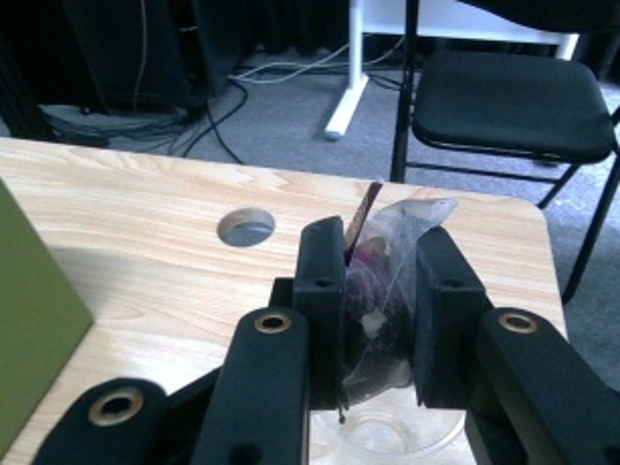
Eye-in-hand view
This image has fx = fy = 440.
When you look at this photo, can you tell me which of the two, point [437, 138] or point [209, 154], is positioned farther away from the camera that took it? Answer: point [209, 154]
How far back from the lens is point [17, 39], in metres? Number only. Answer: 1.35
Tell me which of point [97, 221] and point [330, 126] sits nearer to the lens. Answer: point [97, 221]
Estimate the distance from the camera to point [350, 168]. I need it in metres. Number only. Answer: 1.45
Would point [590, 156] be more than 0.6 m from the camera in this shot? (yes/no) Answer: yes
